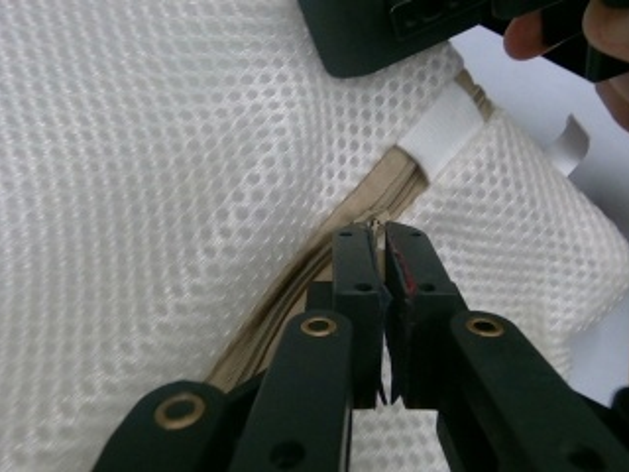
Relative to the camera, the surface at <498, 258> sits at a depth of 5.6 inches.
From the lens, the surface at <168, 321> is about 4.6 inches away.
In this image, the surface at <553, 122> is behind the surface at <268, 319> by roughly 4.6 inches.
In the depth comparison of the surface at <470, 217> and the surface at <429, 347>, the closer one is the surface at <429, 347>.
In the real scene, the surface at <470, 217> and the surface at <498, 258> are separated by 0.7 inches, point to point.
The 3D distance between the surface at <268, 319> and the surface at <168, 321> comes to 1.2 inches.
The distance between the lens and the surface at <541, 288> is 5.9 inches.
